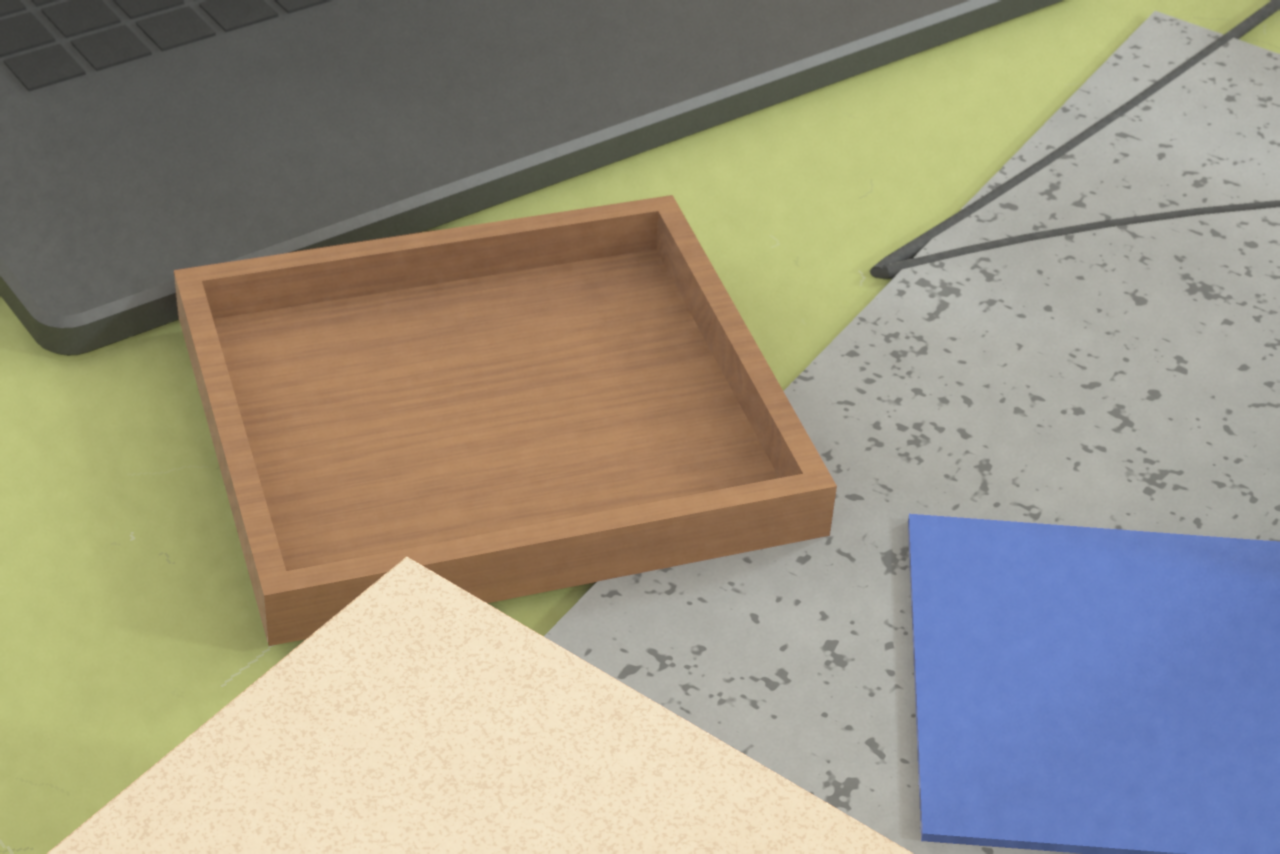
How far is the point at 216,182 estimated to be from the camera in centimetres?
56.4

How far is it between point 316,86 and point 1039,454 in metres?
0.217

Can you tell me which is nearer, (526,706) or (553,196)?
(526,706)

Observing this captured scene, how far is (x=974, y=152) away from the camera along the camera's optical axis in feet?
2.006

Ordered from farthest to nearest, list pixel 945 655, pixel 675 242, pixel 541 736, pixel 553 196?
pixel 553 196 → pixel 675 242 → pixel 945 655 → pixel 541 736

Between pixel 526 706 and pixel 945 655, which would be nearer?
pixel 526 706

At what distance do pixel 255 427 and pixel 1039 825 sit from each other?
19.3 cm

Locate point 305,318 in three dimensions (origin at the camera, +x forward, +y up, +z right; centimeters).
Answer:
(53.5, 2.6, -7.9)

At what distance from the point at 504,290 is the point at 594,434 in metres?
0.056

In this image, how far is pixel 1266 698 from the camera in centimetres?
45.9

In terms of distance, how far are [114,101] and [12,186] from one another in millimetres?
43

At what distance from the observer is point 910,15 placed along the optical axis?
641mm

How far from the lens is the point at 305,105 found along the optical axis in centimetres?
59.2

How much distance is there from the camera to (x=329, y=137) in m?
0.582

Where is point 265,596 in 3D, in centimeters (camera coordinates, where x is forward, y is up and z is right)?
(45.1, -3.4, -7.4)

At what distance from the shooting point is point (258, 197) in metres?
0.561

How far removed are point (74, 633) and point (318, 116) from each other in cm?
17.8

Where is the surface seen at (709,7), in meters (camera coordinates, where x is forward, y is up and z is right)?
(0.639, 0.118, 0.020)

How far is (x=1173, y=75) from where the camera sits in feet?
2.096

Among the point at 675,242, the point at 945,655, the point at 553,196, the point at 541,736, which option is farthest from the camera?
the point at 553,196

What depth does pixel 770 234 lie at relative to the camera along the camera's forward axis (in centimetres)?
57.9

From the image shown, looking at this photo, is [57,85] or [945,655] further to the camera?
[57,85]

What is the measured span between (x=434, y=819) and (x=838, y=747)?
4.72 inches
